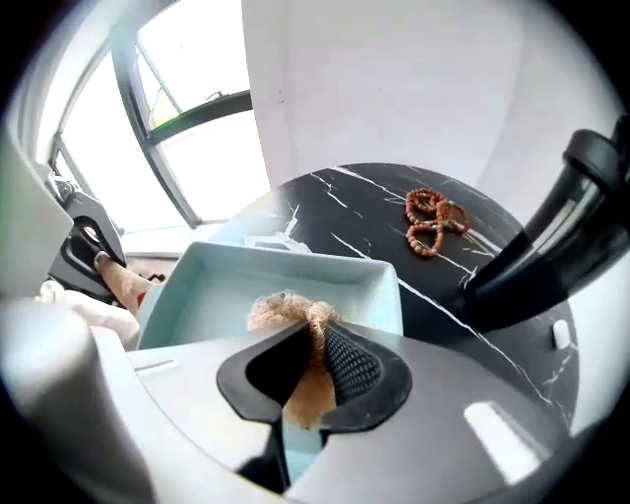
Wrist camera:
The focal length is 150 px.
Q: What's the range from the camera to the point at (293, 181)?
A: Roughly 271mm.
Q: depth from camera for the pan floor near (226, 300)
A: The depth is 131mm.
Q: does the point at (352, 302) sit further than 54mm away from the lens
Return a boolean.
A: True
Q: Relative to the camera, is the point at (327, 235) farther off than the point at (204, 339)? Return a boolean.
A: True
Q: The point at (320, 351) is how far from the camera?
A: Approximately 102mm.
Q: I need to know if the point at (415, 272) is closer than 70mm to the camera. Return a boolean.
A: False
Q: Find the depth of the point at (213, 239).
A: Approximately 186mm.
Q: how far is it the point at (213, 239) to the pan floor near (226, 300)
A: Approximately 102mm.
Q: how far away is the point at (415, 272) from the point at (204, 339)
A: They're about 224mm apart.
